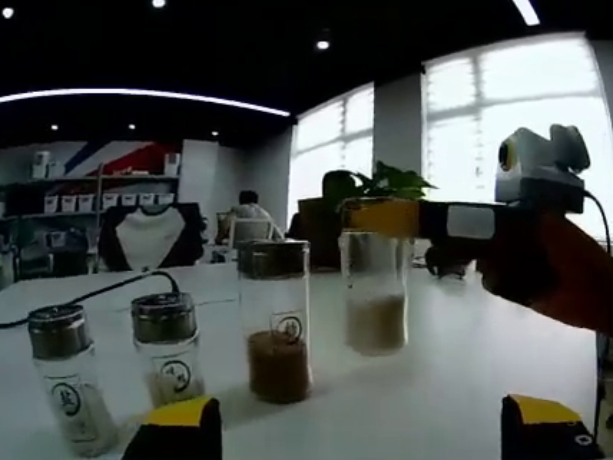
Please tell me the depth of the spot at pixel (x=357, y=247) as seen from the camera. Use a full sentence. In this image, the depth of the spot at pixel (x=357, y=247) is roughly 0.22m.
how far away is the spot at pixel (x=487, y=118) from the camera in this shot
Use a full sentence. From where the picture was taken, the spot at pixel (x=487, y=118) is about 2.12m away.
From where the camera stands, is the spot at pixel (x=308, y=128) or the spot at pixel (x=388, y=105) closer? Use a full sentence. When the spot at pixel (x=308, y=128) and the spot at pixel (x=388, y=105) are compared by distance to the camera, the closer is the spot at pixel (x=388, y=105).
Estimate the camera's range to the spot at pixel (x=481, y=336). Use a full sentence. The z-distance from the camera to the spot at pixel (x=481, y=336) is 0.32m.
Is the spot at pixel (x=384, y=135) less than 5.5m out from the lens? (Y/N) Y
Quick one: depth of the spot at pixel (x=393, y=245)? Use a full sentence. The camera is separated from the spot at pixel (x=393, y=245) by 0.21m.
